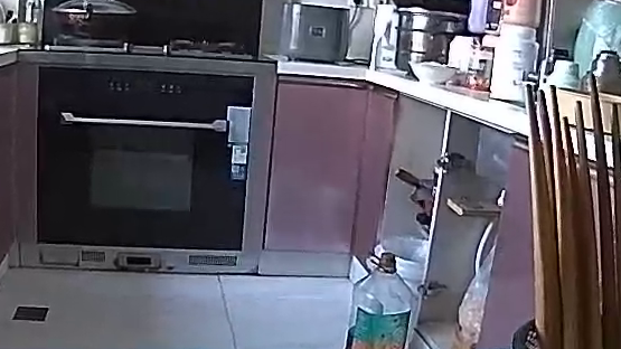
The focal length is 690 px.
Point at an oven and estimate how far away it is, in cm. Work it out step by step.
Position in the image: (151, 152)
Edges: (37, 157), (266, 170)
Span in the image = sqrt((266 - 37)^2 + (170 - 157)^2) = 229 px
Actual span ≈ 76.7 cm
Depth = focal length * actual span / span in the image = 690 * 76.7 / 229 = 231.1 cm
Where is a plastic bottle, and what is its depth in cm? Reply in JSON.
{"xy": [382, 293], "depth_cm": 177.8}
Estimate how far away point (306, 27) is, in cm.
231.2
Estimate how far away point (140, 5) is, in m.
2.45
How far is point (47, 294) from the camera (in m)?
2.09
